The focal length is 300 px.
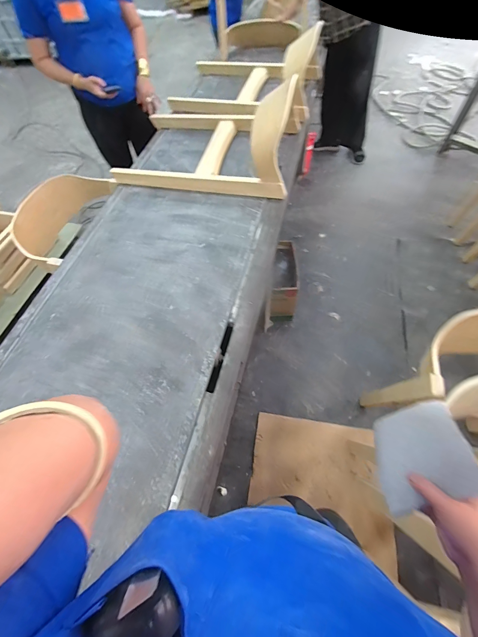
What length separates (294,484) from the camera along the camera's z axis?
127.3 cm

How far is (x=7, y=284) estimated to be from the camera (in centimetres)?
173.9

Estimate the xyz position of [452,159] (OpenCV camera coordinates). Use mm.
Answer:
(1560, -1168, 2172)

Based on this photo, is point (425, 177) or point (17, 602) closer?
point (17, 602)

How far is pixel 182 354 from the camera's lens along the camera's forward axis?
0.83 meters

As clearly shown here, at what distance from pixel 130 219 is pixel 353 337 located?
122.6 centimetres

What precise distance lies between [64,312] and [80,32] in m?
1.13

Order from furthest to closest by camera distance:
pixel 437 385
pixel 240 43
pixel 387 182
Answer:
pixel 387 182
pixel 240 43
pixel 437 385

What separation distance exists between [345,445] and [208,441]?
830 mm

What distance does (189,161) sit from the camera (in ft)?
4.23

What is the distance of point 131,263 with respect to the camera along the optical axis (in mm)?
1020

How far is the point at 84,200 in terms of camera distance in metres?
1.31

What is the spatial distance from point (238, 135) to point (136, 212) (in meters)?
0.64

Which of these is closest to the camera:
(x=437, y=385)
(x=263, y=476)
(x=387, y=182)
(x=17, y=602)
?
(x=17, y=602)

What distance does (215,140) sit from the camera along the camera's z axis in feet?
4.22

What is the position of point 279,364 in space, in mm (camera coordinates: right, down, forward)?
(212, 246, 1568)

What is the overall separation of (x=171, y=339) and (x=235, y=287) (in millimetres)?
264

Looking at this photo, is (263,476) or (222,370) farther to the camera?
(263,476)

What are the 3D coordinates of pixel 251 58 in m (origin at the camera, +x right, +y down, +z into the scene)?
(0.081, -1.667, 1.898)

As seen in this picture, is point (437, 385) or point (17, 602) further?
point (437, 385)

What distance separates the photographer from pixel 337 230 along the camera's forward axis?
79.09 inches

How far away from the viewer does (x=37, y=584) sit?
19.2 centimetres

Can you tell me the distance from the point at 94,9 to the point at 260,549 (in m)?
1.78
